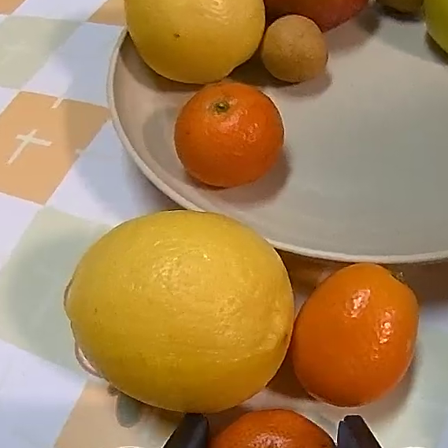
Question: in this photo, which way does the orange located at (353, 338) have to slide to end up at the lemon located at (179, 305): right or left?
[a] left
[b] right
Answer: a

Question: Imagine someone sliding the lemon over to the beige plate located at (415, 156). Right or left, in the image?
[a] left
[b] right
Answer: b

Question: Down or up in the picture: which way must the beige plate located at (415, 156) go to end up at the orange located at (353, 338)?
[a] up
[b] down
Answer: b

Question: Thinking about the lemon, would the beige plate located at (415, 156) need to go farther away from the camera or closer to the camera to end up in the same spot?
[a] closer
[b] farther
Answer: a

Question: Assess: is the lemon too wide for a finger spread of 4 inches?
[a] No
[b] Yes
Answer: a

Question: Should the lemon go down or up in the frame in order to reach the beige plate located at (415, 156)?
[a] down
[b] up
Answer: b

